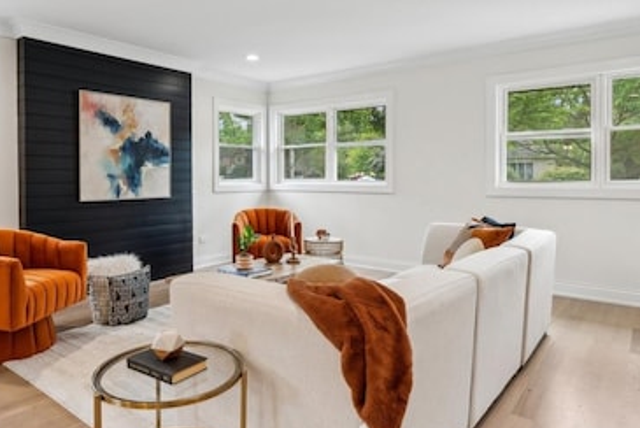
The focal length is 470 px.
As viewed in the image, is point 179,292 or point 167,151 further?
point 167,151

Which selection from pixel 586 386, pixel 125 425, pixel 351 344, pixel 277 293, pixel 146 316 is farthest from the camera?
pixel 146 316

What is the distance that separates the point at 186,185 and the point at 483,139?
330cm

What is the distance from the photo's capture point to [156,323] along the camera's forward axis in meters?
3.58

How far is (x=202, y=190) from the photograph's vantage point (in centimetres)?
575

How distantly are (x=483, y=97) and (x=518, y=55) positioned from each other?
1.66 feet

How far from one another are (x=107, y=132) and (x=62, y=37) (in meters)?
0.96

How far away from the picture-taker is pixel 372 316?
53.3 inches

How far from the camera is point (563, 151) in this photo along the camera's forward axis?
15.5 ft

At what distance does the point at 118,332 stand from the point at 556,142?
4296 mm

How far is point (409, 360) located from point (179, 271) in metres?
4.39

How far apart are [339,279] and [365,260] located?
14.0 ft

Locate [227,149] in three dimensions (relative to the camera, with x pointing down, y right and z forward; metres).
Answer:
(-0.88, -1.28, 6.17)

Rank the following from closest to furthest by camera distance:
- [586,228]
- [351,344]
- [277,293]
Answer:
[351,344] → [277,293] → [586,228]

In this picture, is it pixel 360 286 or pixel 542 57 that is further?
pixel 542 57

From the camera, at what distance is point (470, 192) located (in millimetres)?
5117

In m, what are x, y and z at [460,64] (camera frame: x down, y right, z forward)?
(-1.63, 1.48, 5.07)

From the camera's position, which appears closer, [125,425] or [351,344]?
[351,344]

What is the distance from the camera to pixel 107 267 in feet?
11.5

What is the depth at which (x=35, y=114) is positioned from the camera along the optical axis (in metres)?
3.88

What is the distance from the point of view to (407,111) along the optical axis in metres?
5.47

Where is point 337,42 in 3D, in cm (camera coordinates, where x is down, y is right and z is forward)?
(-175, 16, 466)

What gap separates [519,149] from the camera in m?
4.93
